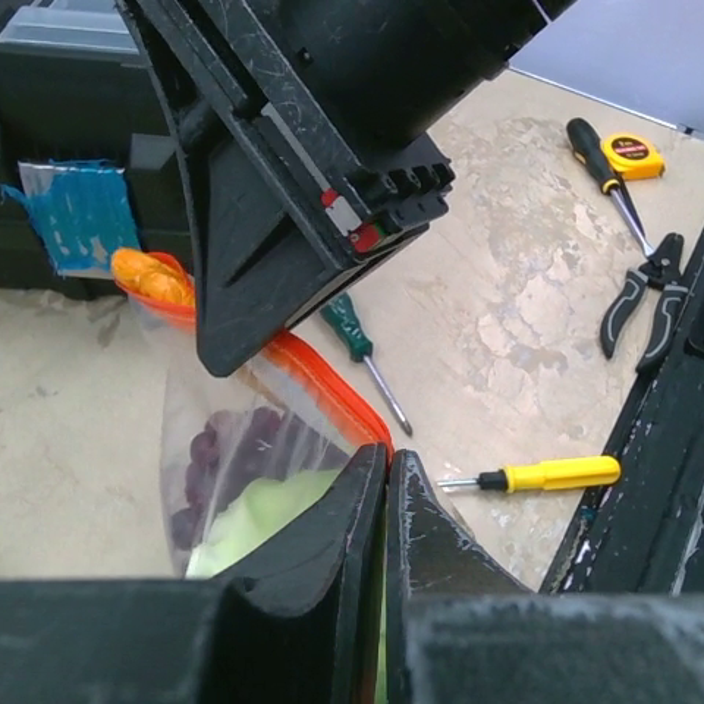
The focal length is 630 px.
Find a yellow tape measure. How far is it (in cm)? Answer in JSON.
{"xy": [635, 160], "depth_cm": 65.4}
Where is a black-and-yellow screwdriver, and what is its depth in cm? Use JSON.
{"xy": [580, 473], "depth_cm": 43.2}
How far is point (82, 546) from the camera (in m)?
0.391
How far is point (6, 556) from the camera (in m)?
0.385
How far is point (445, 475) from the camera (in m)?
0.441
